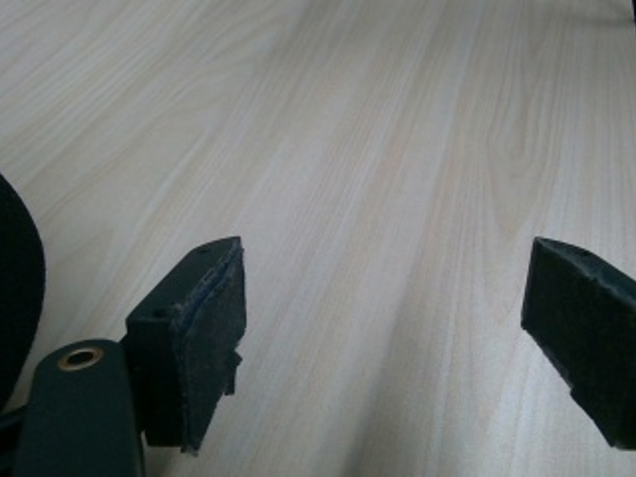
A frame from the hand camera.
Input: How far does the camera sit from the surface at 132,203?
A: 20.7 cm B: 40.0 cm C: 77.5 cm D: 150.1 cm
Output: A: 20.7 cm
Input: For the surface at 68,30 and the surface at 571,167, whose distance to the camera is larger?
A: the surface at 571,167 B: the surface at 68,30
Output: B: the surface at 68,30
Input: Range to the surface at 183,301?
A: 10.9 cm B: 7.2 cm
Output: B: 7.2 cm
Input: What's the camera's distance to the surface at 479,311?
A: 67.3 cm B: 33.6 cm C: 8.4 cm D: 16.8 cm
Output: D: 16.8 cm
